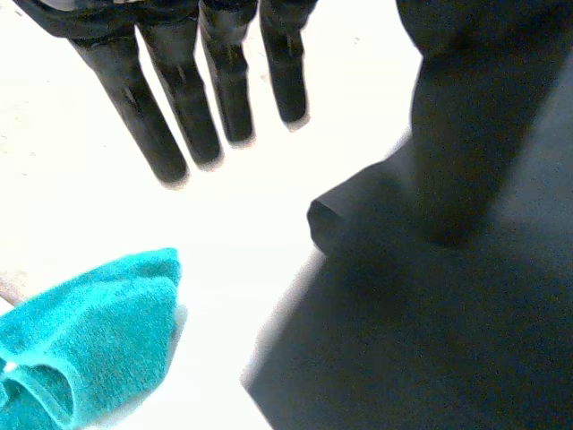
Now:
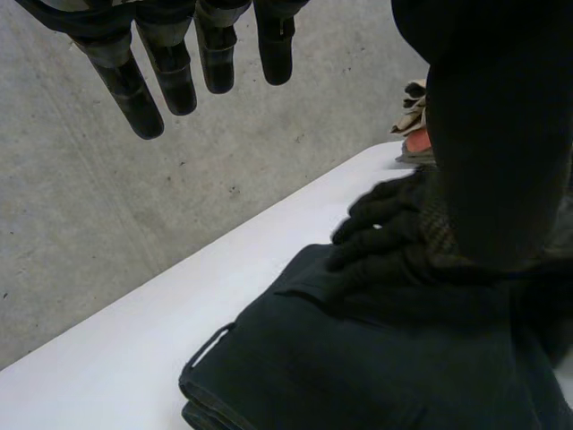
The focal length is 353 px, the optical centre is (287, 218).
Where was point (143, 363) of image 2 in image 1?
[296, 192]
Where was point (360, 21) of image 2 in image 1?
out of view
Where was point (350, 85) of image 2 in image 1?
out of view
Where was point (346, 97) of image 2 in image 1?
out of view
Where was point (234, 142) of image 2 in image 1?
out of view
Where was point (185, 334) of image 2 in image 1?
[333, 166]
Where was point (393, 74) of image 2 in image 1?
out of view
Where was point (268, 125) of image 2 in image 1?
out of view
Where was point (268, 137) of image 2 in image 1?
out of view
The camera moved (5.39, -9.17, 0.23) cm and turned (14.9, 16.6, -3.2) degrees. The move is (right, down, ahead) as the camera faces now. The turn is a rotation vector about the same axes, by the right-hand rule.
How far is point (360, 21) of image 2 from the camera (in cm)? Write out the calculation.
Same point in image 1: out of view, so can't triangulate
Depth by eye: about 91.1 cm
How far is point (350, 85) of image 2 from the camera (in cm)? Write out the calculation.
Same point in image 1: out of view, so can't triangulate
Depth by eye: about 90.9 cm
